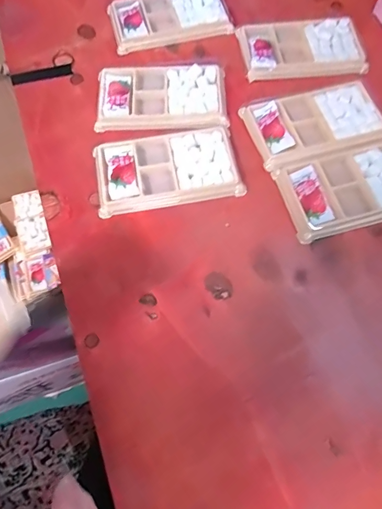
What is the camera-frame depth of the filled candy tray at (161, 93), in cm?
38.8
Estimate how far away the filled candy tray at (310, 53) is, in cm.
41.2
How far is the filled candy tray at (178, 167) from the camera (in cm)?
35.7
